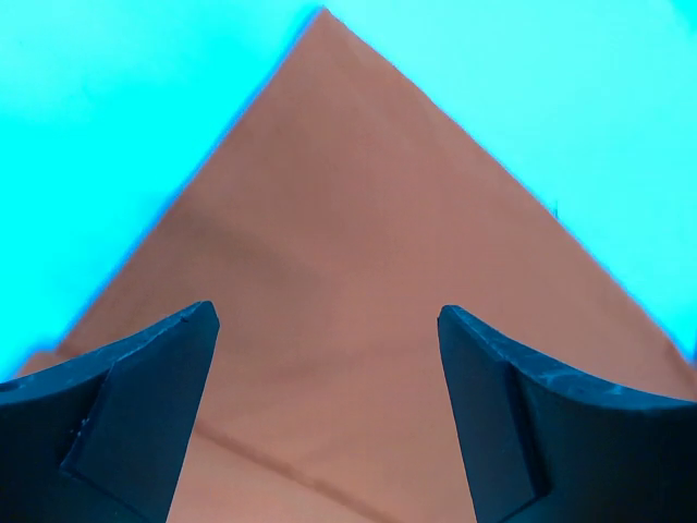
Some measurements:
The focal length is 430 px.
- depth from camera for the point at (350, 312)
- 263 millimetres
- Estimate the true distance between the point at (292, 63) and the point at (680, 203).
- 312 millimetres
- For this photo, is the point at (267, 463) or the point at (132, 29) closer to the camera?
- the point at (132, 29)
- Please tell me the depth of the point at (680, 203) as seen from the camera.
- 330 millimetres
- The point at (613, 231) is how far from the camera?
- 314 millimetres
